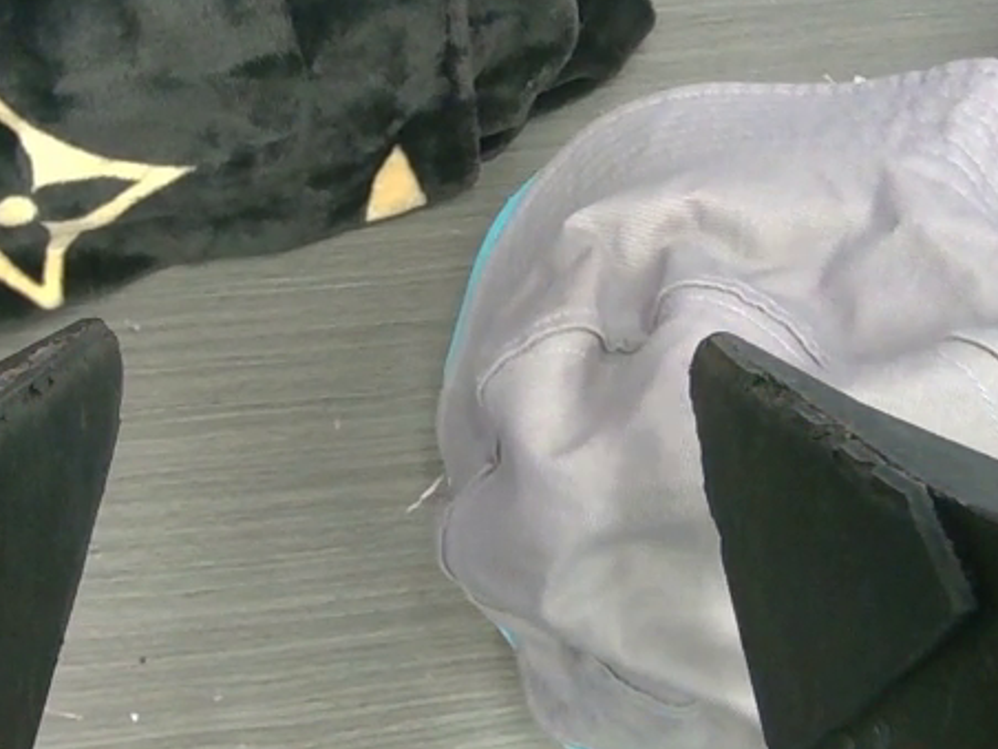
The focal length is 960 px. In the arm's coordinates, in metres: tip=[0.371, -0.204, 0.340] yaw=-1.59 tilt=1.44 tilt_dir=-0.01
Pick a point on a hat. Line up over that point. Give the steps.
Hat: at (846, 219)
Going straight down, the gripper lands at: (416, 669)
Error right in the image ≈ 0.111 m
Error up in the image ≈ 0.068 m
Image right, in the arm's axes = (cos(yaw), sin(yaw)) = (cos(-1.59), sin(-1.59)) = (-0.019, -1.000)
Image up, in the arm's axes = (-sin(yaw), cos(yaw)) = (1.000, -0.019)
Move = error right × image right + error up × image up = 0.111 × (-0.019, -1.000) + 0.068 × (1.000, -0.019) = (0.066, -0.112) m
Target = tip + move = (0.371, -0.204) + (0.066, -0.112) = (0.437, -0.316) m
Distance to move = √(0.066² + (-0.112)²) = 0.130 m
Lined up before the move (within 0.02 m)? 0.130 ≥ 0.02, so no
